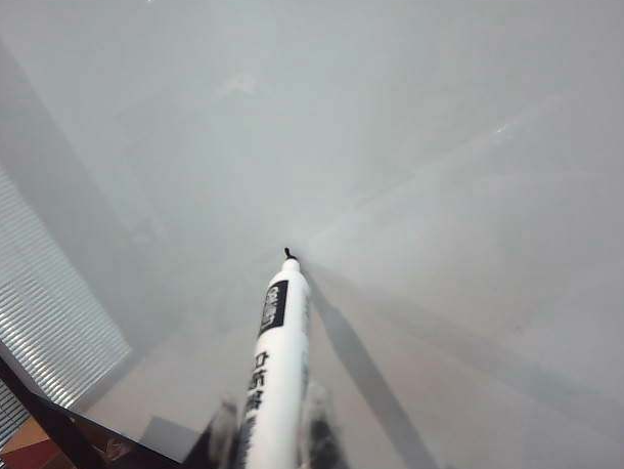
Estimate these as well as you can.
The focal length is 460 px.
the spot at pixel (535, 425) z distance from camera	0.162 metres
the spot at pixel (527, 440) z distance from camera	0.168 metres
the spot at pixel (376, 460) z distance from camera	0.234 metres
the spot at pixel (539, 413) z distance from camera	0.159 metres
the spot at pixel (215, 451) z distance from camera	0.081 metres
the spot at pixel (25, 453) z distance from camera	1.824 metres
